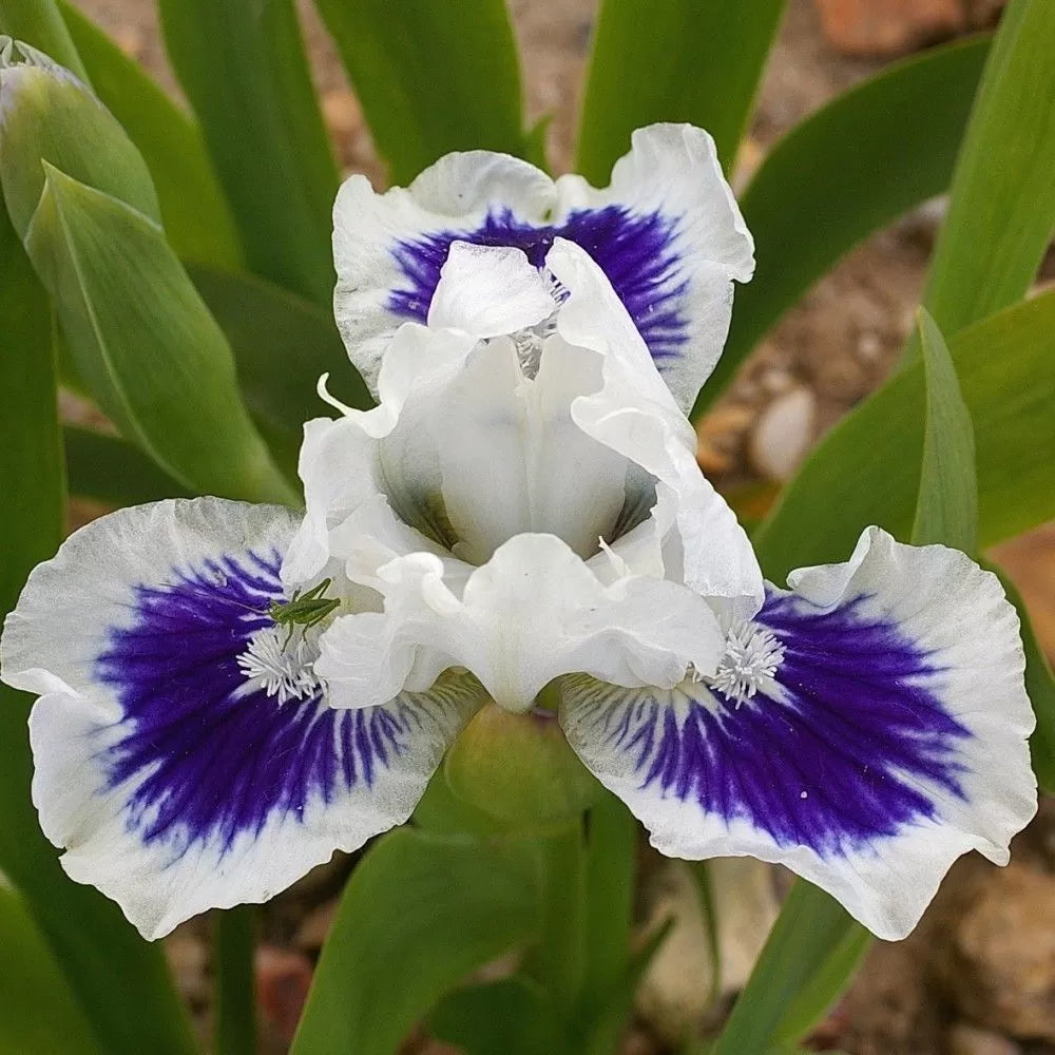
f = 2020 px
The purple and white petal located at (836, 734) has a width of 3.7 cm.
Measured from the camera, the purple and white petal located at (836, 734) is 20.2 cm away.
